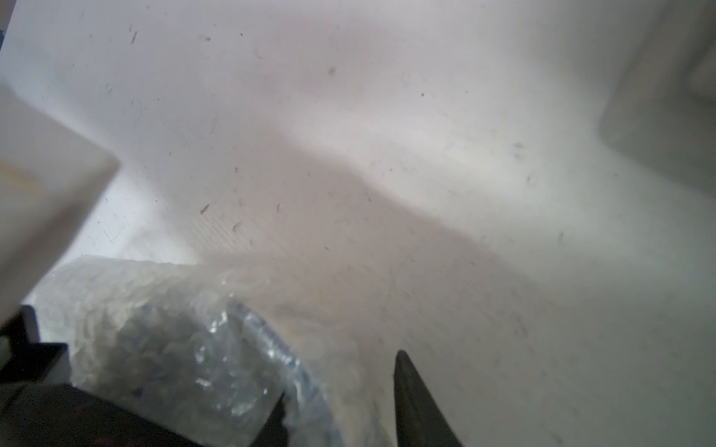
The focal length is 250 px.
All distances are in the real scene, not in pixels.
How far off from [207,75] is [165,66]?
0.149ft

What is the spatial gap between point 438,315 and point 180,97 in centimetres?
19.4

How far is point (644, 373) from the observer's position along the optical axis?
7.4 centimetres

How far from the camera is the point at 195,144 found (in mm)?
154

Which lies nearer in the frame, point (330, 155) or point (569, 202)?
point (569, 202)

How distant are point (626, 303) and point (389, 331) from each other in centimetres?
7.6

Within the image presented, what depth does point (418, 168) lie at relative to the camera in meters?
0.101

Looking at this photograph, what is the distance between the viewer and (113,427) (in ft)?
0.217

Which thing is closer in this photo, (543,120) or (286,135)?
(543,120)

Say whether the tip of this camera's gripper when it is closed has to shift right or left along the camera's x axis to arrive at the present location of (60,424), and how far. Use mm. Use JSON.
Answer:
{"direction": "left", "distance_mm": 71}

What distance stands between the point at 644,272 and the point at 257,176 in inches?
6.09

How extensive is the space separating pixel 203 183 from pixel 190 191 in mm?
11

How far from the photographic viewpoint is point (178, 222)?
0.507ft

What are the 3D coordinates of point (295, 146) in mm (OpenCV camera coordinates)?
(-30, -35, 125)

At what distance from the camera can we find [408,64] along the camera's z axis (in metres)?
0.106

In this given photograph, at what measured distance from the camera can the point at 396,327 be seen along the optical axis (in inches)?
4.03

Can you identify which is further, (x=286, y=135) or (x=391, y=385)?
(x=286, y=135)

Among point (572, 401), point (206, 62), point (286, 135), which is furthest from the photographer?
point (206, 62)

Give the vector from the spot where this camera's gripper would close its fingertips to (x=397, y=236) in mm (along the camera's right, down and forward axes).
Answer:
(16, -45, 8)

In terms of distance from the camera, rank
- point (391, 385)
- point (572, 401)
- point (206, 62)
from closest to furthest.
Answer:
point (572, 401), point (391, 385), point (206, 62)

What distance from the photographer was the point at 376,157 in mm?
109

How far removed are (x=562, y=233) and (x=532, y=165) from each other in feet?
0.076

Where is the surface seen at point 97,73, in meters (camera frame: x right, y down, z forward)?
(-0.210, -0.112, 0.204)

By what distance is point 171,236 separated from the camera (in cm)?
15.6

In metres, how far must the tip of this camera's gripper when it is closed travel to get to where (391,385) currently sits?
0.020

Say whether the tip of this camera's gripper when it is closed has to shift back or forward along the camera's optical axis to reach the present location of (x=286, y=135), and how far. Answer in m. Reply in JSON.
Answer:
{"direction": "forward", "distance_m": 0.033}

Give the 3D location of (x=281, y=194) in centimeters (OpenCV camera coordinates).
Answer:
(-3.7, -1.3, 12.7)
